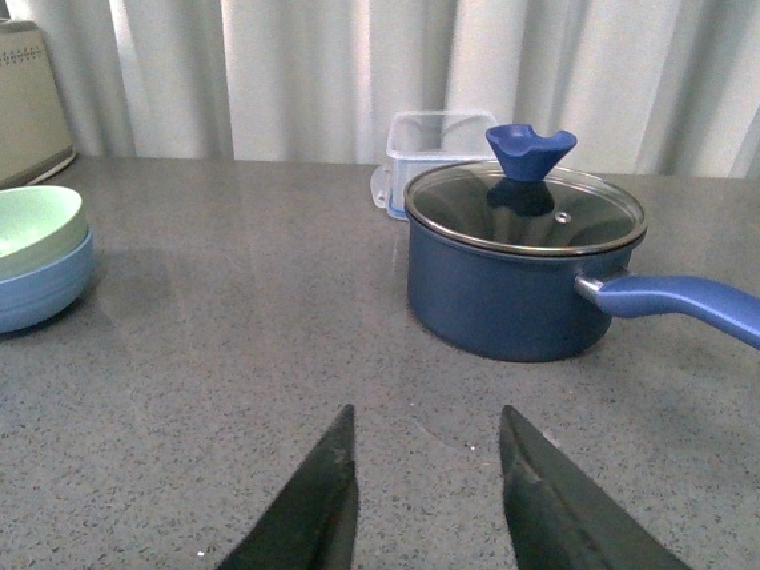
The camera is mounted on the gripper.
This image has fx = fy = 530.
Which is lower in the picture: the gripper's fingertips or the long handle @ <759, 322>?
The gripper's fingertips

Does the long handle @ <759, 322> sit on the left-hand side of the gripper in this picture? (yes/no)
No

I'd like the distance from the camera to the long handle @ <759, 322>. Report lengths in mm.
242

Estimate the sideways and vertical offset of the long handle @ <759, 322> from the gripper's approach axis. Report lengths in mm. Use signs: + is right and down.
[170, 61]

